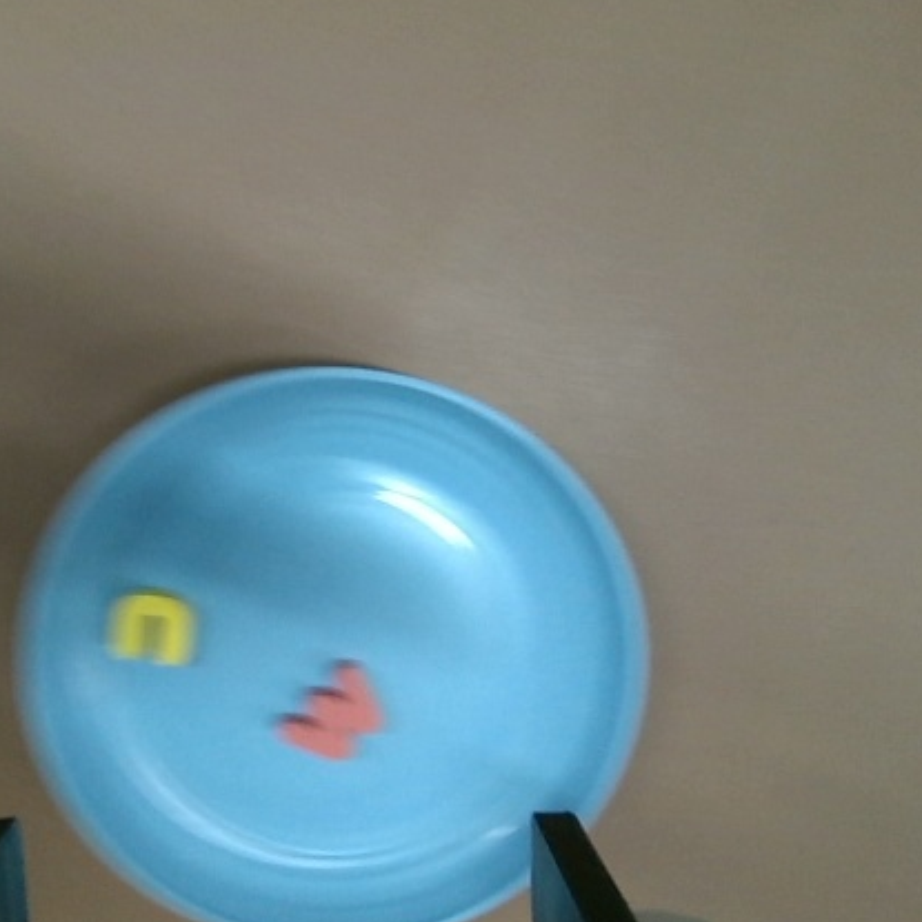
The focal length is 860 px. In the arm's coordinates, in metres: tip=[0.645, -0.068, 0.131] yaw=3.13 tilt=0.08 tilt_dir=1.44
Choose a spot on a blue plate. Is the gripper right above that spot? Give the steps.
Blue plate: pixel (334, 620)
Where the gripper would land: (303, 616)
Offset right in the image ~ 0.011 m
Offset up in the image ~ -0.002 m
Image right, in the arm's axes = (cos(yaw), sin(yaw)) = (cos(3.13), sin(3.13)) = (-1.000, 0.012)
Image up, in the arm's axes = (-sin(yaw), cos(yaw)) = (-0.012, -1.000)
Move = offset right * image right + offset up * image up = 0.011 * (-1.000, 0.012) + (-0.002) * (-0.012, -1.000) = (-0.011, 0.002) m
Goal = tip + move = (0.645, -0.068) + (-0.011, 0.002) = (0.634, -0.066) m
Length of the move = sqrt((-0.011)**2 + 0.002**2) = 0.011 m
Lined up (within 0.02 m)? 0.011 < 0.02, so yes
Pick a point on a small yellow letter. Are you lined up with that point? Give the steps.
Small yellow letter: pixel (156, 620)
Where the gripper would land: (303, 616)
Offset right in the image ~ -0.048 m
Offset up in the image ~ 0.000 m
Image right, in the arm's axes = (cos(yaw), sin(yaw)) = (cos(3.13), sin(3.13)) = (-1.000, 0.012)
Image up, in the arm's axes = (-sin(yaw), cos(yaw)) = (-0.012, -1.000)
Move = offset right * image right + offset up * image up = -0.048 * (-1.000, 0.012) + 0.000 * (-0.012, -1.000) = (0.048, -0.001) m
Goal = tip + move = (0.645, -0.068) + (0.048, -0.001) = (0.693, -0.069) m
Length of the move = sqrt(0.048**2 + (-0.001)**2) = 0.048 m
Lined up (within 0.02 m)? 0.048 >= 0.02, so no
